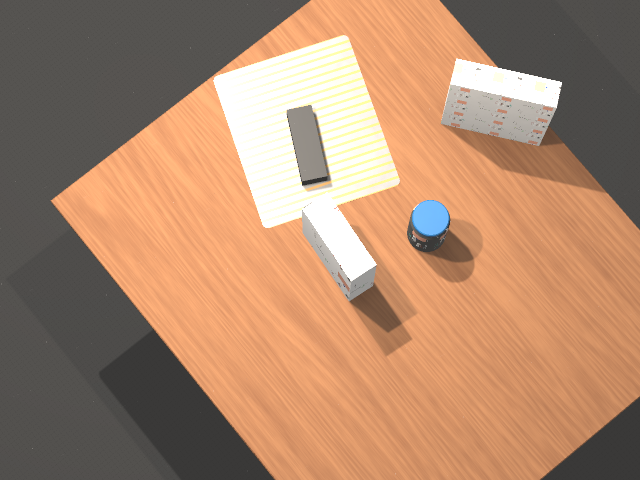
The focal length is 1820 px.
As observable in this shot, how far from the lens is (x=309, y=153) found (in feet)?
12.291

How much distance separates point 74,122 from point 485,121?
4.126ft

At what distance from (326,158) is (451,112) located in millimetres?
281

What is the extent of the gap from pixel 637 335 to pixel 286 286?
723 mm

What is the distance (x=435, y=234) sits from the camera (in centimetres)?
360.0

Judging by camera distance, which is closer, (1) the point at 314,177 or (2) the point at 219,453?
(1) the point at 314,177

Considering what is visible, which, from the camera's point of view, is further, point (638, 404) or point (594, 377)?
point (638, 404)

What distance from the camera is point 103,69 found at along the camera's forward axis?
4563 millimetres

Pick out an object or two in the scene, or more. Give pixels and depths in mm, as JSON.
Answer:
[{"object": "jar", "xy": [428, 226], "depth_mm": 3603}, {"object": "box", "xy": [500, 102], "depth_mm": 3565}]

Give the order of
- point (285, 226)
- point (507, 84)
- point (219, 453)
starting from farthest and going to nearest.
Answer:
1. point (219, 453)
2. point (285, 226)
3. point (507, 84)

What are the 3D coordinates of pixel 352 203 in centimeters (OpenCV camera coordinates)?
(6.7, -7.6, 376.3)

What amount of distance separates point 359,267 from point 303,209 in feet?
0.518

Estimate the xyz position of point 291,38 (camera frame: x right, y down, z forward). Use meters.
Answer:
(-0.060, -0.425, 3.839)

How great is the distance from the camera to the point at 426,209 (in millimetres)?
3610

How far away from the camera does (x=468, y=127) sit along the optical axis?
12.397 ft

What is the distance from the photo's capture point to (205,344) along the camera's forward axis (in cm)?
369.9

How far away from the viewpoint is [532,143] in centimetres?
378.3

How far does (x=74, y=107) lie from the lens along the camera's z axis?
454.1 cm
